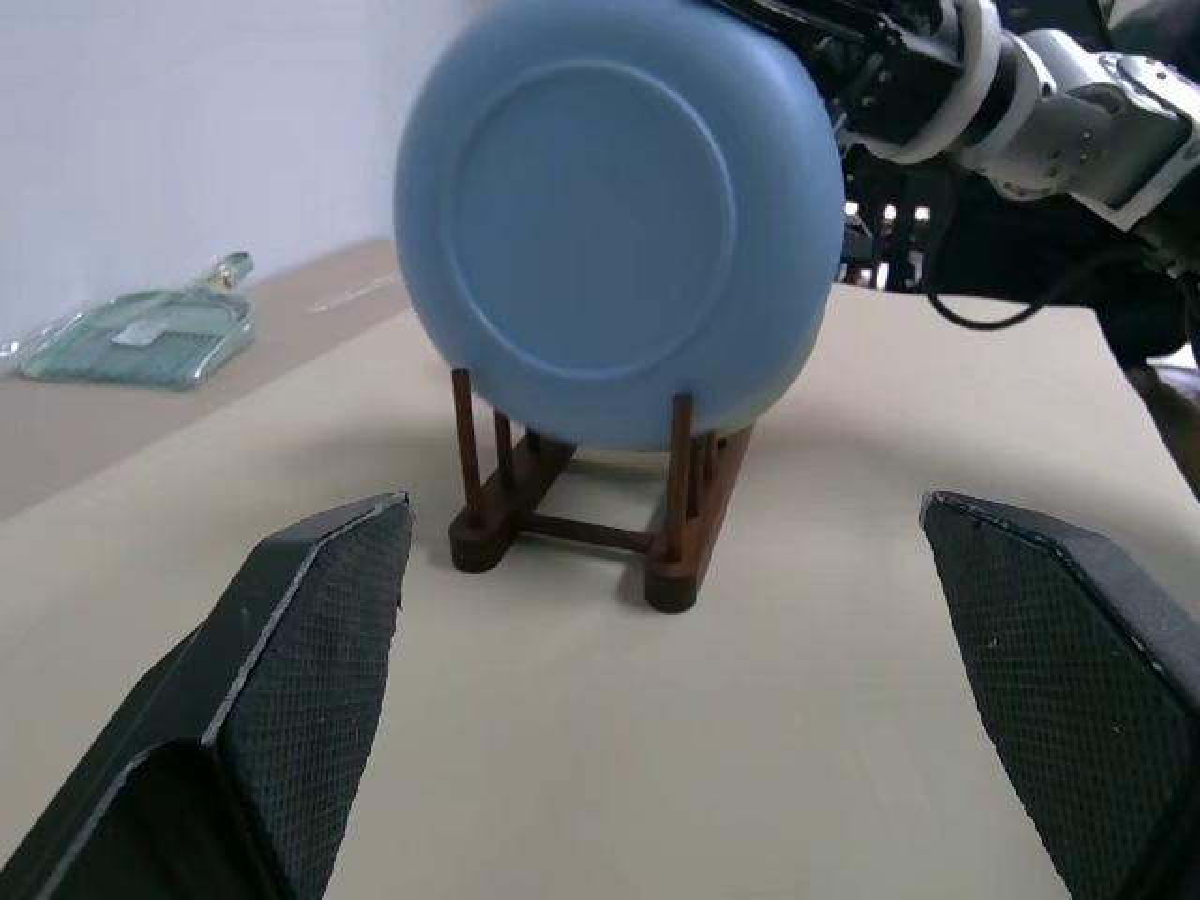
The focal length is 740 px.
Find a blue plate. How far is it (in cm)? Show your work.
Pixel: (565, 282)
Opposite edges: (396, 225), (840, 225)
Apparent span = 840 - 396 = 444 px
Real span ≈ 17.5 cm
Depth = focal length * real span / apparent span = 740 * 17.5 / 444 = 29.2 cm
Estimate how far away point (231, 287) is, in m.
0.73
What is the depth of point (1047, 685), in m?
0.07
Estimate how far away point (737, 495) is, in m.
0.39
